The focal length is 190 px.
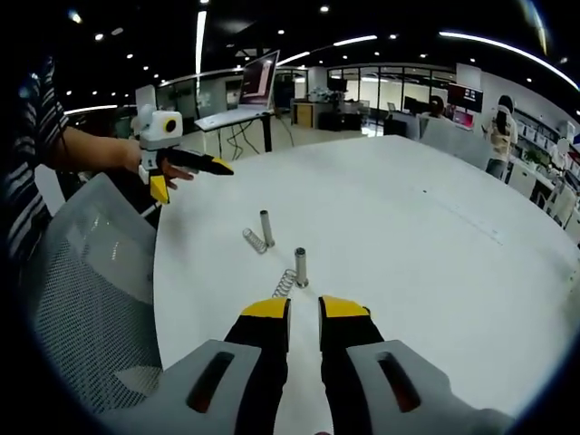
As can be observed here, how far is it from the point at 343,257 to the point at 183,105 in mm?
6424

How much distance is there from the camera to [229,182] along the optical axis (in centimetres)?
47.5

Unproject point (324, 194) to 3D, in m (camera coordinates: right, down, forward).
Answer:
(0.058, -0.045, 0.402)

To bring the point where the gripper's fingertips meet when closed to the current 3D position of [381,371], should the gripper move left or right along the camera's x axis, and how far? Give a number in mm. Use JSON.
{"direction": "right", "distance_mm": 23}

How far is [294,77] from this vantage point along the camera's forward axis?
5.029m

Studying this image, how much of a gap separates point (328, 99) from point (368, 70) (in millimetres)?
1857

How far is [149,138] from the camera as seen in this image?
0.202 meters

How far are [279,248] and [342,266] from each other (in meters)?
0.092

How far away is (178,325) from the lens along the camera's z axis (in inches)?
6.50

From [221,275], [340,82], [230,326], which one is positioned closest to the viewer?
[230,326]

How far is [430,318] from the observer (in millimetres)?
159

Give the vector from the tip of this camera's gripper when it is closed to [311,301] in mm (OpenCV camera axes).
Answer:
(11, 34, 75)

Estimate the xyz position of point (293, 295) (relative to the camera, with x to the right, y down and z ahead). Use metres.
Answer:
(-0.005, 0.092, 0.207)

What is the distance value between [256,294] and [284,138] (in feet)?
14.524

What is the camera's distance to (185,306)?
0.619 ft

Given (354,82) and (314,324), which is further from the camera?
(354,82)

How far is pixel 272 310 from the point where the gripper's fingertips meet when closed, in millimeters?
41

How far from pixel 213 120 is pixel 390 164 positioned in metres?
0.669

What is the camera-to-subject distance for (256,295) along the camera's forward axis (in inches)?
8.20

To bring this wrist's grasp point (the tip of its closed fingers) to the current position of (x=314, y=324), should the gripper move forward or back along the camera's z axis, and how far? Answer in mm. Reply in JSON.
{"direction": "forward", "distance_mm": 51}

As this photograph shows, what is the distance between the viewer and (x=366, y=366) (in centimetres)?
4.7

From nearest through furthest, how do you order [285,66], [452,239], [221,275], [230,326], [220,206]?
[230,326] → [221,275] → [452,239] → [220,206] → [285,66]

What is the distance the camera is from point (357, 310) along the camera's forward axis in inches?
3.51

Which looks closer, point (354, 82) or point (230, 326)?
point (230, 326)

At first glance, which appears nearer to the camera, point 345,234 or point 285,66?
point 345,234

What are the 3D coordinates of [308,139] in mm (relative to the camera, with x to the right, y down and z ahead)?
(254, -1773, 4204)

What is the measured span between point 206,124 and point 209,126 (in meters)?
0.059
